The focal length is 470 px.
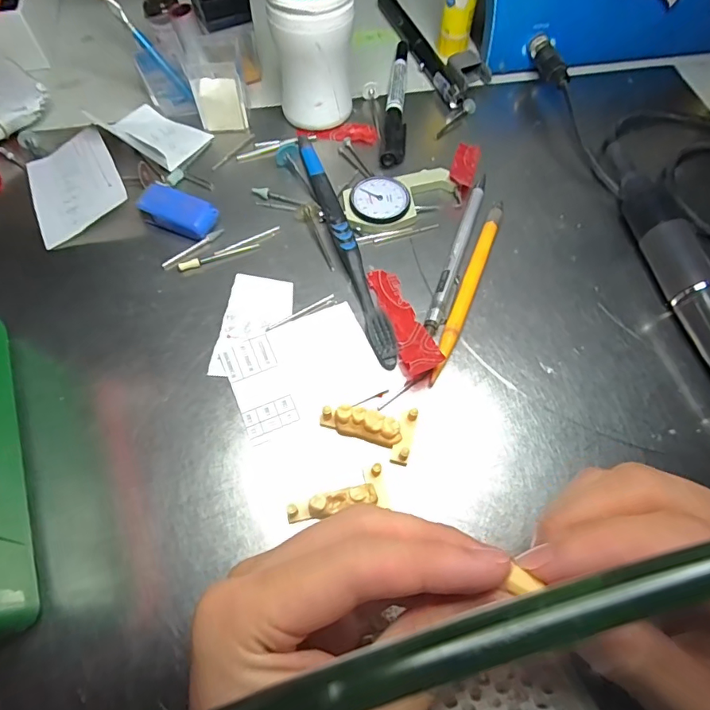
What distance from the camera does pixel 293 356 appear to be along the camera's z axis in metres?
0.25

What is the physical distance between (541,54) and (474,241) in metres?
0.17

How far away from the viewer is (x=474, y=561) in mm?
133

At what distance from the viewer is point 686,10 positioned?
1.138ft

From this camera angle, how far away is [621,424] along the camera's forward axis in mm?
240

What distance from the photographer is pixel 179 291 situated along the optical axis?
0.905 ft

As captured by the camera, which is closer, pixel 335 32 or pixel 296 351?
pixel 296 351

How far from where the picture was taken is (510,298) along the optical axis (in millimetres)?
275

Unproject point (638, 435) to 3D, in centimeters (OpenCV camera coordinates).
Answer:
(14.3, 4.0, 23.8)

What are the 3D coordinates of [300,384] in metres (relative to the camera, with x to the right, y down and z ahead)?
(-0.029, 0.015, 0.246)

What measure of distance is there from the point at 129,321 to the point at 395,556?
0.678 feet

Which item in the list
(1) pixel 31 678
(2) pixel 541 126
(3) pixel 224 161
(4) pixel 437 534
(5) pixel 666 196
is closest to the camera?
(4) pixel 437 534

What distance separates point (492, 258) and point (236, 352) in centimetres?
15.9

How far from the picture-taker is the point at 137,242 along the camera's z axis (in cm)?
29.0

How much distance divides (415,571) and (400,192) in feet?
0.76

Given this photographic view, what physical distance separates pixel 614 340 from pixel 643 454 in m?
0.06

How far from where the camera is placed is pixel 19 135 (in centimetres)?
31.8

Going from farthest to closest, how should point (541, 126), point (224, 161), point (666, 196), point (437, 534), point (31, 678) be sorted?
point (541, 126)
point (224, 161)
point (666, 196)
point (31, 678)
point (437, 534)

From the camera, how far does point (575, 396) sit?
0.25 metres

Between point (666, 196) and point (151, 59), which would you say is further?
point (151, 59)

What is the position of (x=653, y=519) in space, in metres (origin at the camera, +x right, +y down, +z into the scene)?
(0.085, 0.047, 0.135)

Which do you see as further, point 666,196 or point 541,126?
point 541,126

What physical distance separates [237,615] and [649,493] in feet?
0.41
